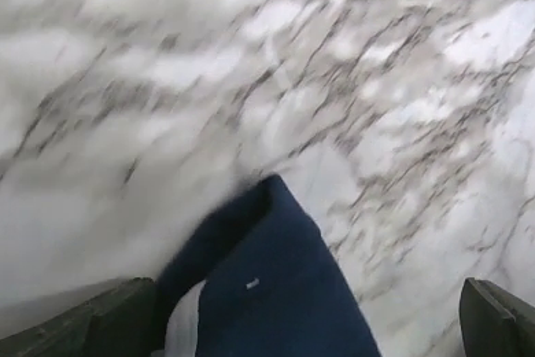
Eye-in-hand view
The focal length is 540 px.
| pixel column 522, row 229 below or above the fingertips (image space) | above |
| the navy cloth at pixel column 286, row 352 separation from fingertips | 3.3 cm |
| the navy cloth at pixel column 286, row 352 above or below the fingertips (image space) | below |
